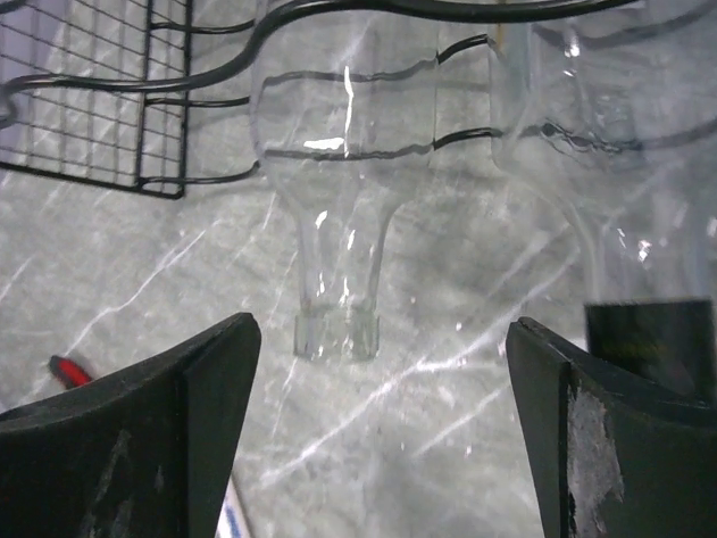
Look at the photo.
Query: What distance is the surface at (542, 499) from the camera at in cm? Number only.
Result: 11.3
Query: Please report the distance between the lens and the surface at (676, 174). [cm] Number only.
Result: 15.4
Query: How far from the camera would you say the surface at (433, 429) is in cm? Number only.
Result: 20.5
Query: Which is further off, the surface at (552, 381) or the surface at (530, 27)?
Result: surface at (530, 27)
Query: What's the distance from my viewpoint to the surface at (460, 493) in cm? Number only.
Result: 19.8
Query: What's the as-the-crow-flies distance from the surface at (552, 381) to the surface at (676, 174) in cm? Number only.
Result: 10.0
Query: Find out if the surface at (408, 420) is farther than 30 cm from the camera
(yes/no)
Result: no
